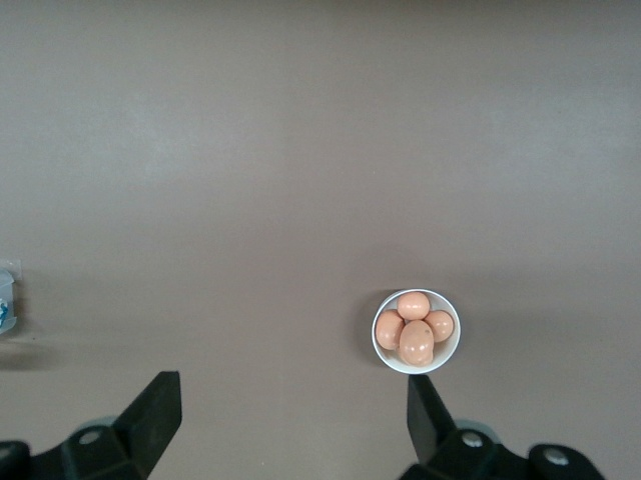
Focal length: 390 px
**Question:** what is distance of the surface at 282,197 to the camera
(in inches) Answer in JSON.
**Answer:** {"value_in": 21.2}

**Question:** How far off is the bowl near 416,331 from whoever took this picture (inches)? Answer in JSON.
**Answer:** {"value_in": 19.5}

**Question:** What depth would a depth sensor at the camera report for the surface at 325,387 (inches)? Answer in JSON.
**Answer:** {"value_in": 22.7}

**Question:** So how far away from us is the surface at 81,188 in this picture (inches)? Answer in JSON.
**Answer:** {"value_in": 21.1}

